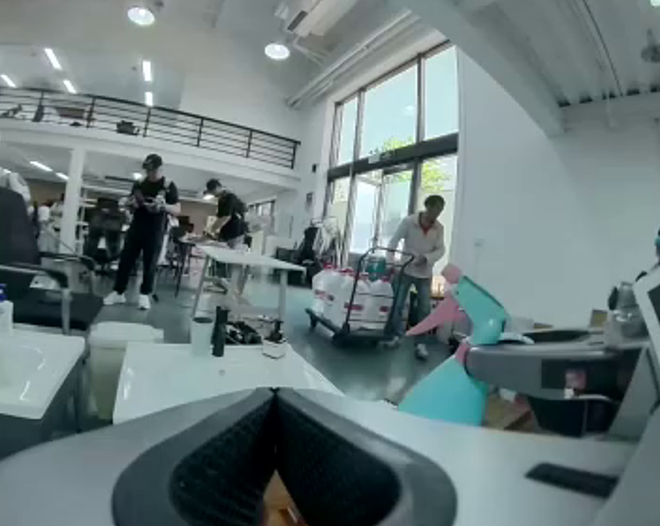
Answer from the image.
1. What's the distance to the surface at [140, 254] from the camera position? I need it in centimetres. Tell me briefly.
The depth of the surface at [140, 254] is 252.4 cm.
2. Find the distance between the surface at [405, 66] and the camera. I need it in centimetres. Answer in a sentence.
In camera coordinates, the surface at [405, 66] has a depth of 450.0 cm.
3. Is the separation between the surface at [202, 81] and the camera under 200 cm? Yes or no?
no
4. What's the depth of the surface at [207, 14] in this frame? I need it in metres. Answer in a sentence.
The z-distance from the camera to the surface at [207, 14] is 4.454 m.
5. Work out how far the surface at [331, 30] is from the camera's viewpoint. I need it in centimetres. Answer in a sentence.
The surface at [331, 30] has a depth from the camera of 475.3 cm.
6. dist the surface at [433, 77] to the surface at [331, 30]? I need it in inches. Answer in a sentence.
The vector from the surface at [433, 77] to the surface at [331, 30] has a length of 93.6 in.
